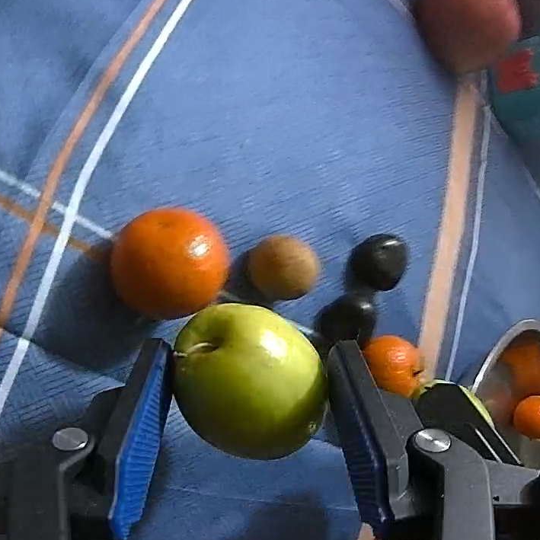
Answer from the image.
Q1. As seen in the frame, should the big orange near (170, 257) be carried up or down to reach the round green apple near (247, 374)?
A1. down

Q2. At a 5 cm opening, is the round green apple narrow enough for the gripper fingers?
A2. Yes

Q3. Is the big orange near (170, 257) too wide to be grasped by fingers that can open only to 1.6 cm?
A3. Yes

